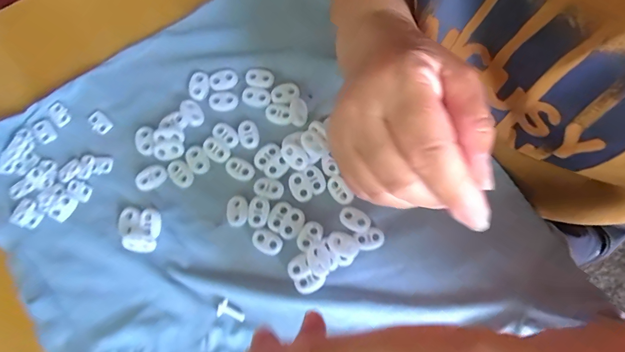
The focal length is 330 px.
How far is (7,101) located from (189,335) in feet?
1.204

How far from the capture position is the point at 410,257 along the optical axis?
0.242 meters

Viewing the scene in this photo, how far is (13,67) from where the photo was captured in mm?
354

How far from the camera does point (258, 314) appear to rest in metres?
0.232

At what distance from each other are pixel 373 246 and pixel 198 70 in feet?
0.632

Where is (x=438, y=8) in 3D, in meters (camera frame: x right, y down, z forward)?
(0.074, -0.098, 0.195)

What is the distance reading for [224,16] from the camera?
275 mm

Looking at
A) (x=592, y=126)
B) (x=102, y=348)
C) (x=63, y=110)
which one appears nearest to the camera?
(x=592, y=126)

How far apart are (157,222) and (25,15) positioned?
244 mm

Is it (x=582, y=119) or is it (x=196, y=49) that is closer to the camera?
(x=582, y=119)

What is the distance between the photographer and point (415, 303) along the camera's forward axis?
233 mm

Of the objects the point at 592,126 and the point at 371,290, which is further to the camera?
the point at 371,290

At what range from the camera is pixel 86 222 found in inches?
9.75

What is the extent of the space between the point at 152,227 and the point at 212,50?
0.148 m

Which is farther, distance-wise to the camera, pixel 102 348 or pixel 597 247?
pixel 597 247

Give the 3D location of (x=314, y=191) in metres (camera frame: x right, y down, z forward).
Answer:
(0.001, 0.011, 0.246)

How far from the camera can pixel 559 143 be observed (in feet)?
0.638

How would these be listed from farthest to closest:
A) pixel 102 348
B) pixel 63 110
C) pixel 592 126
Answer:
pixel 63 110
pixel 102 348
pixel 592 126

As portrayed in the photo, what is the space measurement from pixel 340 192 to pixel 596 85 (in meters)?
0.153

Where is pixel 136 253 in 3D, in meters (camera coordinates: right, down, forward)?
(-0.125, 0.055, 0.238)

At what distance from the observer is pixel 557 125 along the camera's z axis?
0.618 feet

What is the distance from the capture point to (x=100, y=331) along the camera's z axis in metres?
0.231

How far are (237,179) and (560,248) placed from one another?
0.242 m
